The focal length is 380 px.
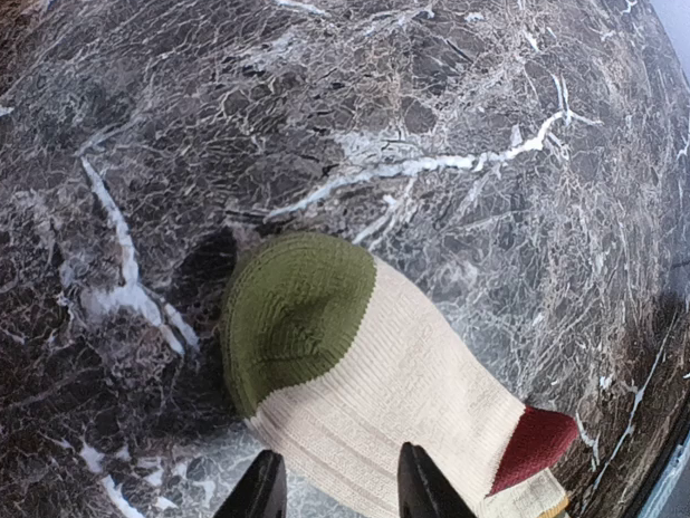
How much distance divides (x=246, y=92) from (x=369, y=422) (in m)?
0.123

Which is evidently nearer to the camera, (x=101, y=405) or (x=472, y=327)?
(x=101, y=405)

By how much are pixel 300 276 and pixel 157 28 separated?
0.103 meters

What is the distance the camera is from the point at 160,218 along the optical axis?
109 millimetres

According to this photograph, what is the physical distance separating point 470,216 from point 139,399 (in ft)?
0.471

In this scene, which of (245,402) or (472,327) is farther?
(472,327)

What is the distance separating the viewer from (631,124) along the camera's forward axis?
23.1 centimetres

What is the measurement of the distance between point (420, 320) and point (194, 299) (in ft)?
0.259

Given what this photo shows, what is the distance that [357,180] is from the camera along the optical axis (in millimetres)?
136

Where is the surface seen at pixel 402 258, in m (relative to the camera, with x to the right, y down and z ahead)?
(0.021, 0.000, 0.142)

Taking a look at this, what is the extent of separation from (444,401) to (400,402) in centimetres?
2.2

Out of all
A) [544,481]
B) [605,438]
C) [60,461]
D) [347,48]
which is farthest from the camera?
[605,438]

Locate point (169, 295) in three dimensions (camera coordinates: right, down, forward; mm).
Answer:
(-54, 11, 110)

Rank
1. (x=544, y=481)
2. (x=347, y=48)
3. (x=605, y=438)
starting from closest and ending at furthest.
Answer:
1. (x=347, y=48)
2. (x=544, y=481)
3. (x=605, y=438)

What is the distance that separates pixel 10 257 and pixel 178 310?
0.198 feet

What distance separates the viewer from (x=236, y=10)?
119mm

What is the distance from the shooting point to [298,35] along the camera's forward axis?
0.129 meters

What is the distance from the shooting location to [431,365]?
139 millimetres

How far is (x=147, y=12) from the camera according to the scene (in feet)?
0.349

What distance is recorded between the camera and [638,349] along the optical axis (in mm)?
221

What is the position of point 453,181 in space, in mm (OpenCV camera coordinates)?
(45, -32, 153)

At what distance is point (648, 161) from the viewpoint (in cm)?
23.9

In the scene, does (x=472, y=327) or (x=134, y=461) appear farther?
(x=472, y=327)
